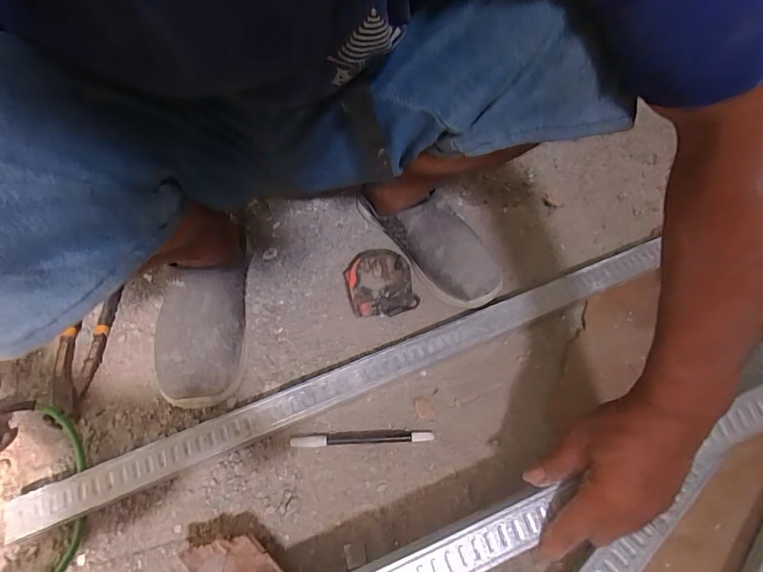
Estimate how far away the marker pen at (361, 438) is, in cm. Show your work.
Opposite edges: (289, 441), (433, 434)
Real span across the view: about 15.0 cm
Span in pixels = sqrt((433 - 289)^2 + (441 - 434)^2) = 144 px
Focal length: about 440 px
Depth = focal length * real span / span in pixels = 440 * 15.0 / 144 = 45.8 cm
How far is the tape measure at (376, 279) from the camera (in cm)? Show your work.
Opposite edges: (345, 283), (412, 283)
Real span across the view: about 8.4 cm
Span in pixels = 412 - 345 = 67 px
Depth = focal length * real span / span in pixels = 440 * 8.4 / 67 = 55.2 cm
